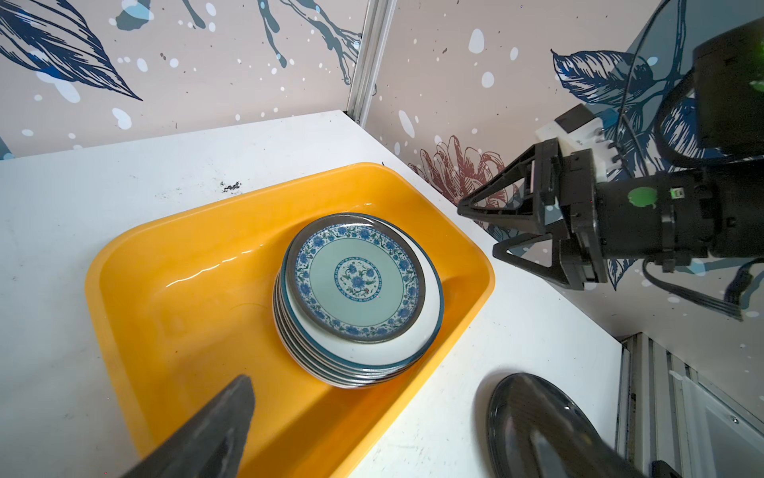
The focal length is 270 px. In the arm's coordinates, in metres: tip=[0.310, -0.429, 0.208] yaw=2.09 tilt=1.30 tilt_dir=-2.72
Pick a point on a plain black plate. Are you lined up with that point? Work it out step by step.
Plain black plate: pixel (504, 437)
Going straight down, the gripper lands at: (311, 470)
Offset right in the image: about 0.190 m
Offset up in the image: about 0.031 m
Image right, in the arm's axes = (cos(yaw), sin(yaw)) = (cos(2.09), sin(2.09)) = (-0.496, 0.868)
Image up, in the arm's axes = (-sin(yaw), cos(yaw)) = (-0.868, -0.496)
Move = offset right * image right + offset up * image up = 0.190 * (-0.496, 0.868) + 0.031 * (-0.868, -0.496) = (-0.121, 0.150) m
Target = tip + move = (0.310, -0.429) + (-0.121, 0.150) = (0.189, -0.279) m
Distance to move = sqrt((-0.121)^2 + 0.150^2) = 0.193 m
Lined up (within 0.02 m)? 0.193 >= 0.02, so no
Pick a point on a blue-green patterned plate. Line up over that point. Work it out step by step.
Blue-green patterned plate: pixel (357, 281)
Going straight down, the gripper lands at: (311, 470)
Offset right in the image: about 0.018 m
Offset up in the image: about 0.148 m
Image right, in the arm's axes = (cos(yaw), sin(yaw)) = (cos(2.09), sin(2.09)) = (-0.496, 0.868)
Image up, in the arm's axes = (-sin(yaw), cos(yaw)) = (-0.868, -0.496)
Move = offset right * image right + offset up * image up = 0.018 * (-0.496, 0.868) + 0.148 * (-0.868, -0.496) = (-0.137, -0.058) m
Target = tip + move = (0.310, -0.429) + (-0.137, -0.058) = (0.173, -0.487) m
Distance to move = sqrt((-0.137)^2 + (-0.058)^2) = 0.149 m
Lined up already (within 0.02 m)? 0.149 >= 0.02, so no
